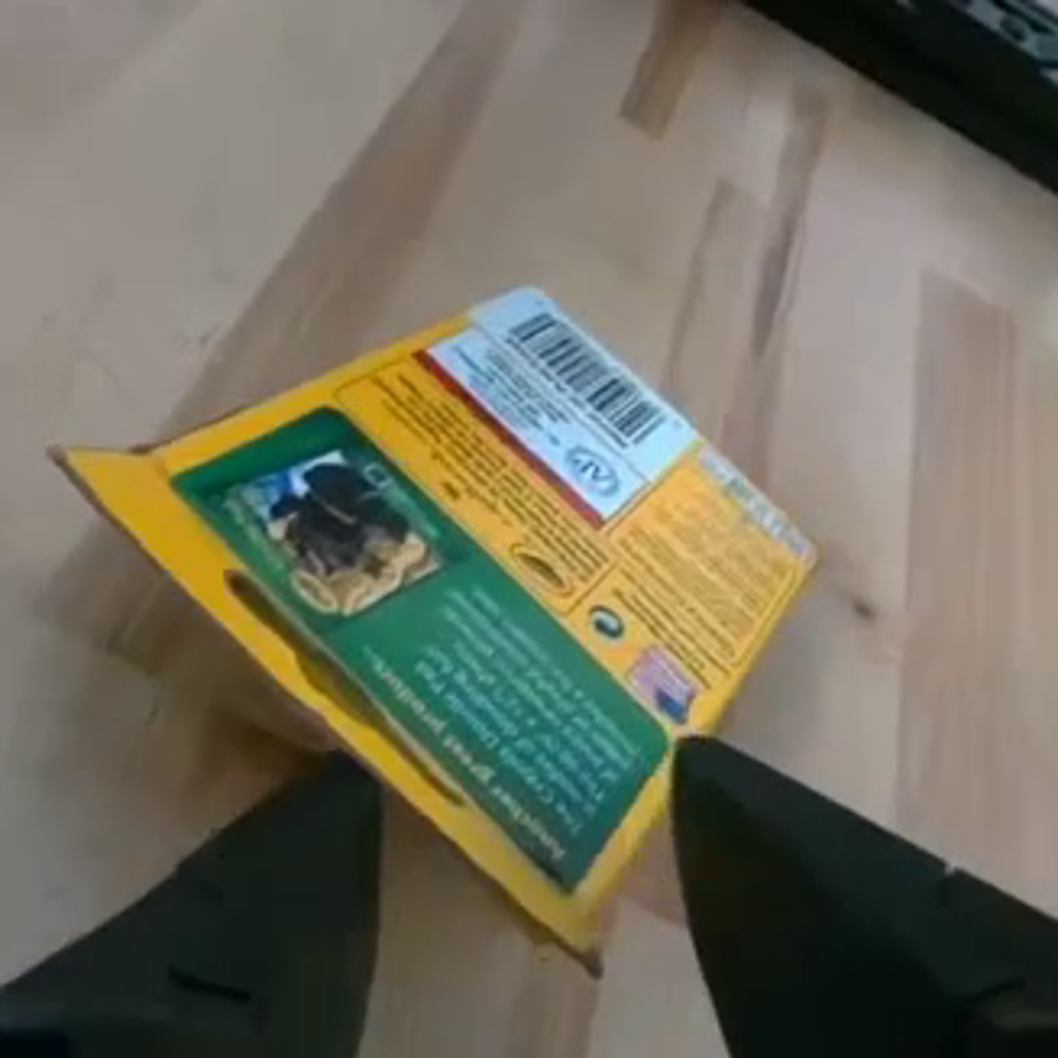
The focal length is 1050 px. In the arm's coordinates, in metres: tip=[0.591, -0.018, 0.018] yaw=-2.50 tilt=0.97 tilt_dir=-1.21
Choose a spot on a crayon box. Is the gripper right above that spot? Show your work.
Crayon box: at (464, 616)
Spot straight below the gripper: (482, 819)
Error right in the picture ≈ -0.002 m
Error up in the picture ≈ 0.028 m
Picture right, in the arm's axes = (cos(yaw), sin(yaw)) = (cos(-2.50), sin(-2.50)) = (-0.801, -0.598)
Picture up, in the arm's axes = (-sin(yaw), cos(yaw)) = (0.598, -0.801)
Move = error right × picture right + error up × picture up = -0.002 × (-0.801, -0.598) + 0.028 × (0.598, -0.801) = (0.018, -0.021) m
Target = tip + move = (0.591, -0.018) + (0.018, -0.021) = (0.609, -0.039) m
Length of the move = √(0.018² + (-0.021)²) = 0.028 m
Lined up (within 0.02 m)? 0.028 ≥ 0.02, so no
